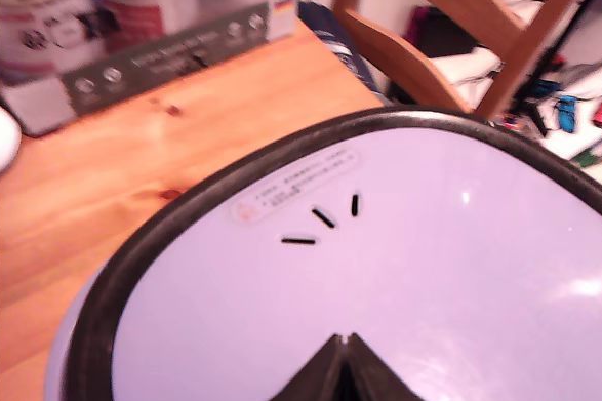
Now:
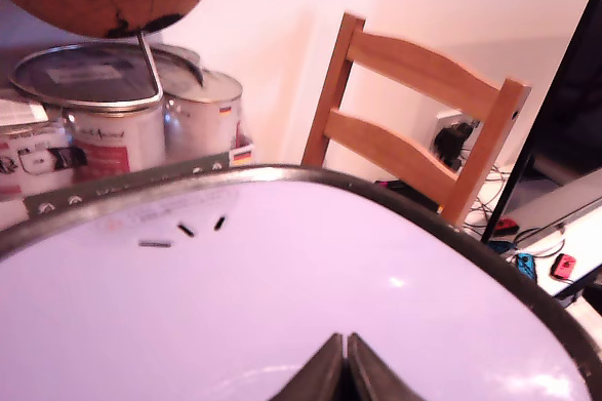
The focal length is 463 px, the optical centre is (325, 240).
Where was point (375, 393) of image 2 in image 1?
on the gripper
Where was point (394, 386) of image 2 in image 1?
on the gripper
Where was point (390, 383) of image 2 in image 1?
on the gripper
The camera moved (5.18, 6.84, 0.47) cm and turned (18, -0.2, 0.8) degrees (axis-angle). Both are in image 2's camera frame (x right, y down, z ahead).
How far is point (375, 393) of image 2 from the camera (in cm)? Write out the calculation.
Same point in image 1: it moves with the camera, so can't triangulate
Estimated depth ≈ 9.5 cm
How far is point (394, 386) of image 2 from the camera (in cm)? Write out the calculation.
Same point in image 1: it moves with the camera, so can't triangulate
Estimated depth ≈ 9.8 cm
